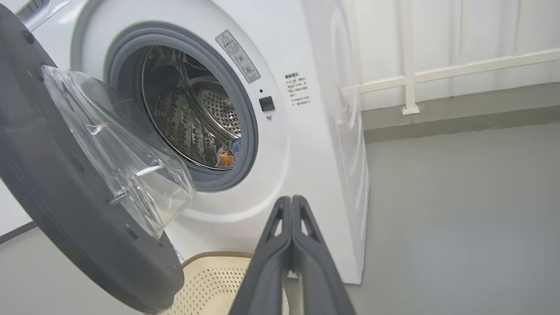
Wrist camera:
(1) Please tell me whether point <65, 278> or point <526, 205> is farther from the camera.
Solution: Point <65, 278>
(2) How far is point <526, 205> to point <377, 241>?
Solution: Around 14.6 inches
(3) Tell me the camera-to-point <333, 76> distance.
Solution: Around 15.8 inches
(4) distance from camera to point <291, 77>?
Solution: Around 13.1 inches
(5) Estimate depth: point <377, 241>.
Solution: Around 24.8 inches
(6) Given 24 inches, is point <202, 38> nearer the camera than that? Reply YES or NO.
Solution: YES
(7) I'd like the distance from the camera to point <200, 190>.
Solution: Around 20.9 inches
